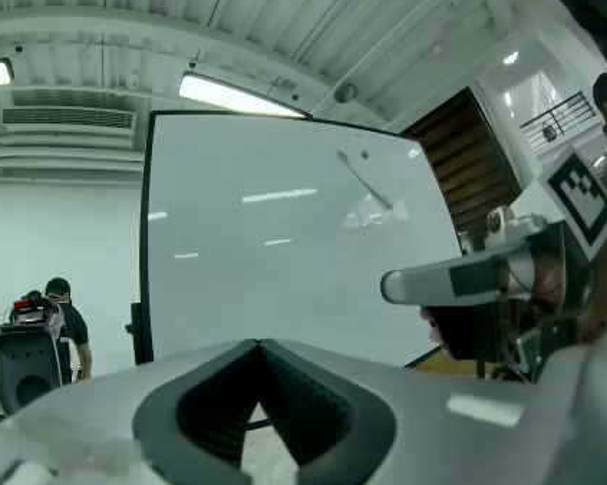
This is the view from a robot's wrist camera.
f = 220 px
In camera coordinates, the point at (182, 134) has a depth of 51 cm.
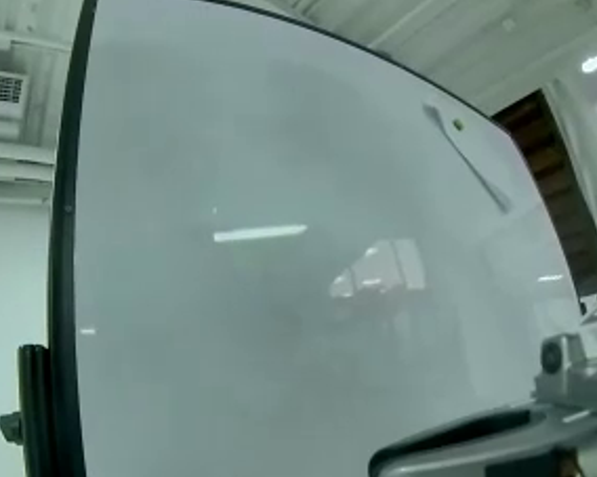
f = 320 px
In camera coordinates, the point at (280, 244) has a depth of 31 cm.
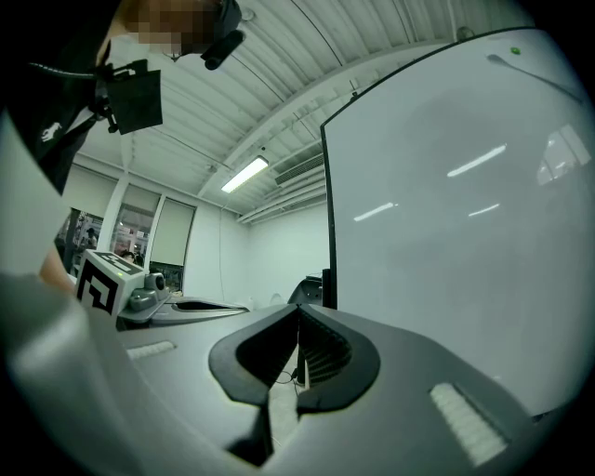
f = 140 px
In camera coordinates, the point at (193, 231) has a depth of 266 cm.
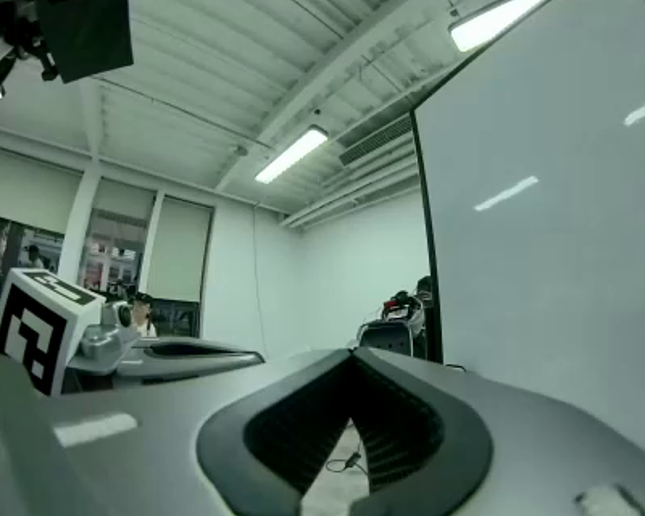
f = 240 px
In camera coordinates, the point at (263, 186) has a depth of 315 cm.
